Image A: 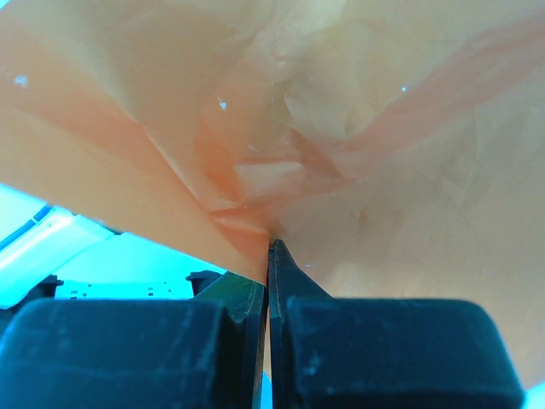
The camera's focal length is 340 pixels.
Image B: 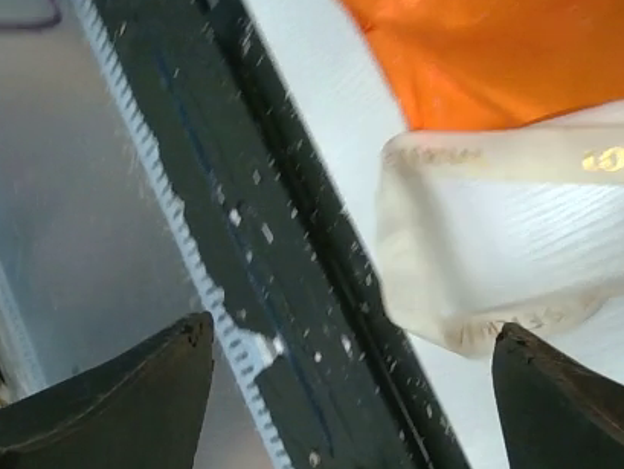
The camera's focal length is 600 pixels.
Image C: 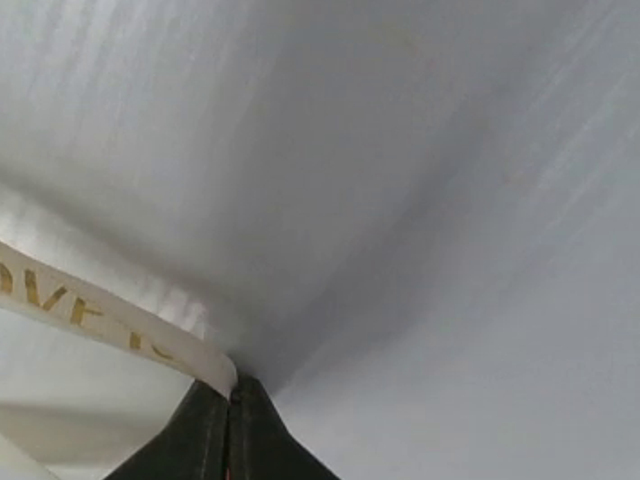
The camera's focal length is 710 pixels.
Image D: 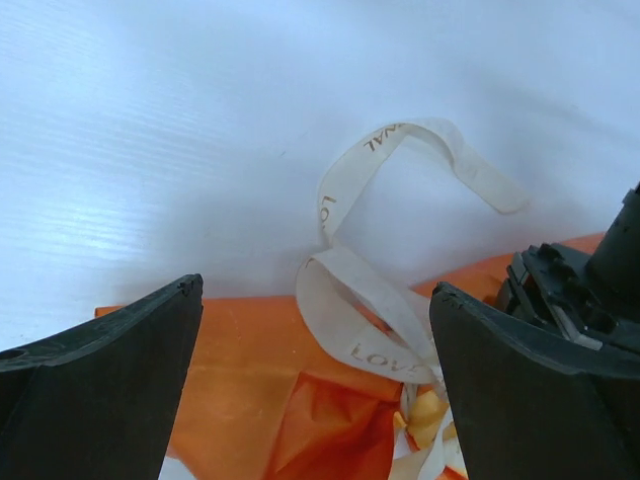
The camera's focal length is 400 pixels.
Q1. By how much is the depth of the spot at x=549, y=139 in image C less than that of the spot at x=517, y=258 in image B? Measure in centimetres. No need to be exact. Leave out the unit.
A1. 18

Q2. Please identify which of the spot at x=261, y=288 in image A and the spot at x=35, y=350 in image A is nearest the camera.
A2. spot at x=35, y=350 in image A

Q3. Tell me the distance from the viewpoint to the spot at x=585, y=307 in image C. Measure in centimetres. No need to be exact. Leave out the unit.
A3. 13

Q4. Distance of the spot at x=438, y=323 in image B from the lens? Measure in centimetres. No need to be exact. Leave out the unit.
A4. 32

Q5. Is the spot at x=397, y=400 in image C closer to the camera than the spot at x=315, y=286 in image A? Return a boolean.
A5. false

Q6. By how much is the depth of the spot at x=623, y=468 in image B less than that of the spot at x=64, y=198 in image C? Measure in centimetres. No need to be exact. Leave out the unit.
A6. 5

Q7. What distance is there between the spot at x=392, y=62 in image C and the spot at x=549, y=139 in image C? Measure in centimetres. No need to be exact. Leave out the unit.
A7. 3

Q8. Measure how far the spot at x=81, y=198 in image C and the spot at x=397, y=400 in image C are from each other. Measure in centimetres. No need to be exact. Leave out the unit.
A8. 8

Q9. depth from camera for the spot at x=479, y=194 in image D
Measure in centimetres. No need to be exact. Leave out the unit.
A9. 30

